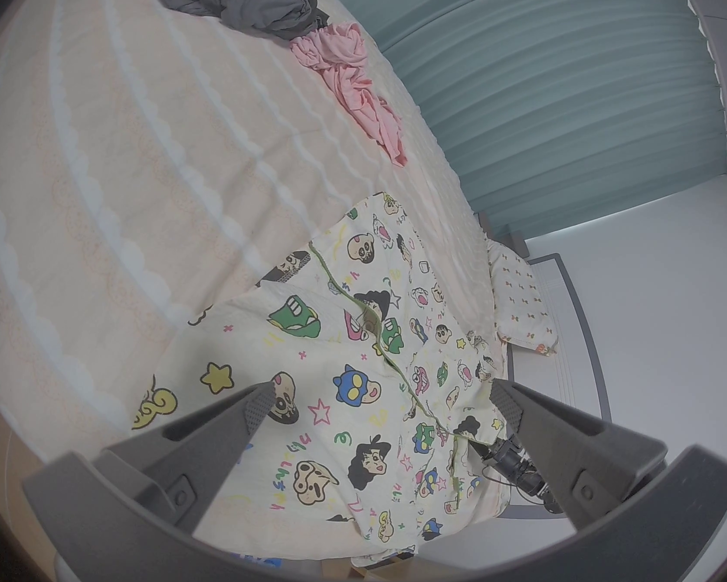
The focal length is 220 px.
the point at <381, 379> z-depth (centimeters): 25.4
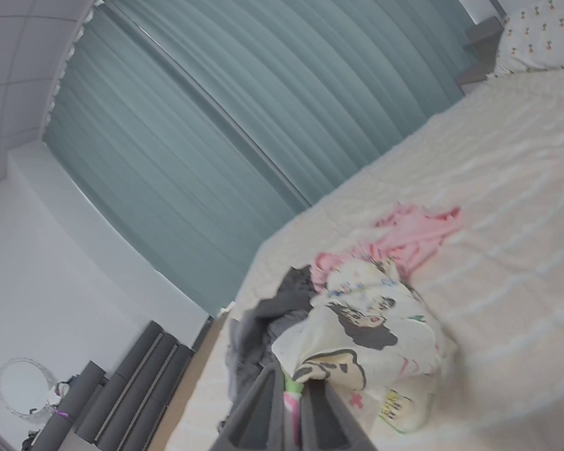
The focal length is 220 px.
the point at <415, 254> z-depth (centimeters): 38.5
